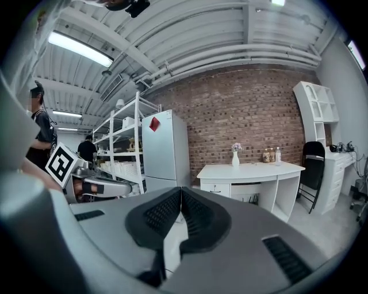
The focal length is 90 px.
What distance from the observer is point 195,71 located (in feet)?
4.701

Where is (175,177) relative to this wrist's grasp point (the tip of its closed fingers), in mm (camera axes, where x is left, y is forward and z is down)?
(73, 859, 308)

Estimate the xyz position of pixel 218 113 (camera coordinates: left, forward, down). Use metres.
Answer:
(-0.592, 1.325, -0.530)

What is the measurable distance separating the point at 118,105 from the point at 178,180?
1.984 meters

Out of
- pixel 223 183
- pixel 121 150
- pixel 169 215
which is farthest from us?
pixel 121 150

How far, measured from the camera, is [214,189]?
2.738 ft

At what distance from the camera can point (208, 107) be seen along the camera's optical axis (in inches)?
54.85

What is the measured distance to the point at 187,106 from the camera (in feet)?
5.111

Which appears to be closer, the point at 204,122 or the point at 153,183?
the point at 153,183

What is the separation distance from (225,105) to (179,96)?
0.901 meters

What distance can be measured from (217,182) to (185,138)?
31.06 inches

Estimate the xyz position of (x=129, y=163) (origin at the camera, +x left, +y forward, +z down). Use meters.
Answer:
(0.999, 1.487, 0.335)

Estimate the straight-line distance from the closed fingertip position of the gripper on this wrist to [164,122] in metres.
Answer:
0.998

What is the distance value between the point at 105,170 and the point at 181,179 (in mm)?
2099

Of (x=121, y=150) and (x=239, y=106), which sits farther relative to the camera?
(x=121, y=150)

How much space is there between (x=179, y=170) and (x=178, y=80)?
183.8cm

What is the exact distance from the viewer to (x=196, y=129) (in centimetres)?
148.4

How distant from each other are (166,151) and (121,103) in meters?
1.666

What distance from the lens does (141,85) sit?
1.734m

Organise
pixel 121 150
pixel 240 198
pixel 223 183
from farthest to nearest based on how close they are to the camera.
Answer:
pixel 121 150 → pixel 240 198 → pixel 223 183

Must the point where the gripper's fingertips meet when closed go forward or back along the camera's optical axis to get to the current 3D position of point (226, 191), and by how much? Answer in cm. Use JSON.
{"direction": "forward", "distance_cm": 68.0}

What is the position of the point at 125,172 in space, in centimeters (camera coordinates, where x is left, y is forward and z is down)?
(99.4, 133.4, 47.1)

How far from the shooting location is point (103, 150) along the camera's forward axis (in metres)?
2.267

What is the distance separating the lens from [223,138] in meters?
1.299

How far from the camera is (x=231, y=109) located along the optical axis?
1.237 meters

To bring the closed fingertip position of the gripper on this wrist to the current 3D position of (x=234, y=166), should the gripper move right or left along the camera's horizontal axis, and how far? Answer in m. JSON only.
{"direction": "right", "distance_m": 0.701}
